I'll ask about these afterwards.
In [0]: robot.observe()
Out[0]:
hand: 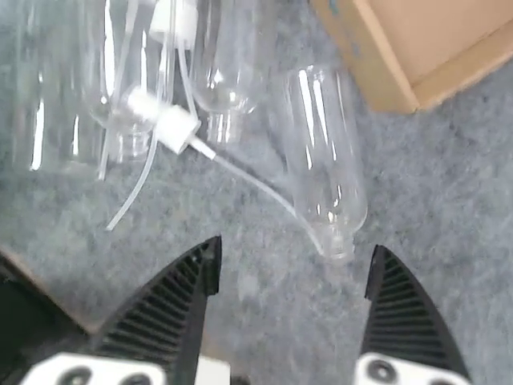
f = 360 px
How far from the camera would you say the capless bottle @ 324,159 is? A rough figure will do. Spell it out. nine inches
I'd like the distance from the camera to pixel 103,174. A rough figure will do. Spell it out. nine inches
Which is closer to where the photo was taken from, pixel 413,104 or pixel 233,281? pixel 413,104
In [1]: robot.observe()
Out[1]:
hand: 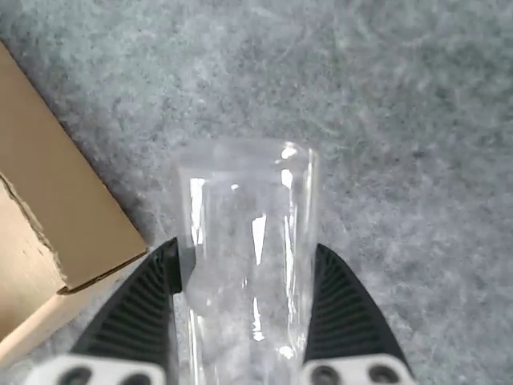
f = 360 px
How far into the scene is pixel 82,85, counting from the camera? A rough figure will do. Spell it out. seven inches
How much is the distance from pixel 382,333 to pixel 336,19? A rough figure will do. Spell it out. five inches
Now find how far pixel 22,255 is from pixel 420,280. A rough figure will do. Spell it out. nine inches
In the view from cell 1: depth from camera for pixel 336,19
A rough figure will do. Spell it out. six inches
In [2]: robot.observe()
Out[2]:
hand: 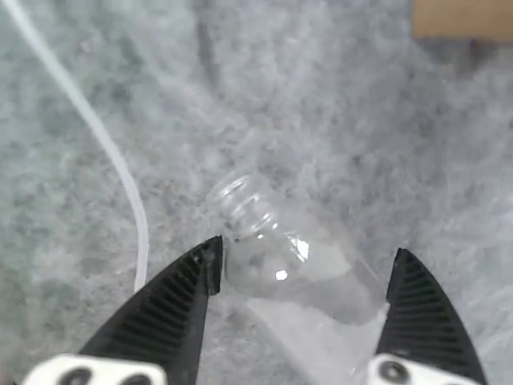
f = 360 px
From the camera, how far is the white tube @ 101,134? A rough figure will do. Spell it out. five inches
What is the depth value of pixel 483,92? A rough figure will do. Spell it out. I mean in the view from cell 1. five inches
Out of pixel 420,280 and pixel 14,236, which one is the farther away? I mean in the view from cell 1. pixel 14,236
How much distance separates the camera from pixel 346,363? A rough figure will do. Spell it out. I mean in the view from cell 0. ten inches
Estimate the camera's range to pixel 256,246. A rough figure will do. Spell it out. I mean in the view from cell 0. nine inches
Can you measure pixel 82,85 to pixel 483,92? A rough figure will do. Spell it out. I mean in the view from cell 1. seven inches
